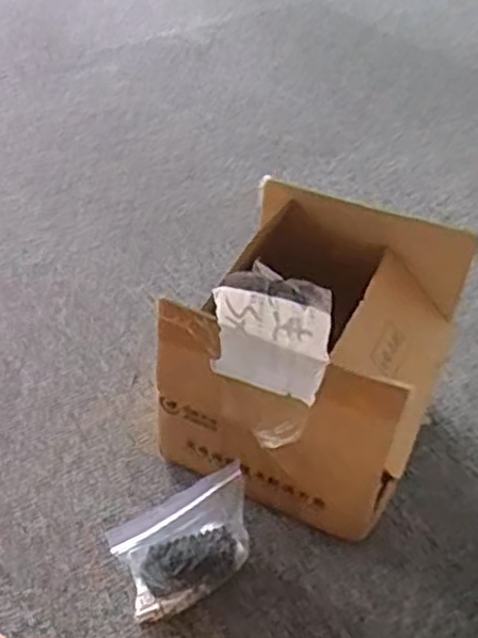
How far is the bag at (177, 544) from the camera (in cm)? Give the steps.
Edge pixels: (110, 553), (243, 478)
True size ≈ 10.8 cm
Apparent size = √((243 - 110)² + (553 - 478)²) = 153 px
Focal length ≈ 730 px
Depth = focal length × true size / apparent size = 730 × 10.8 / 153 = 51.5 cm
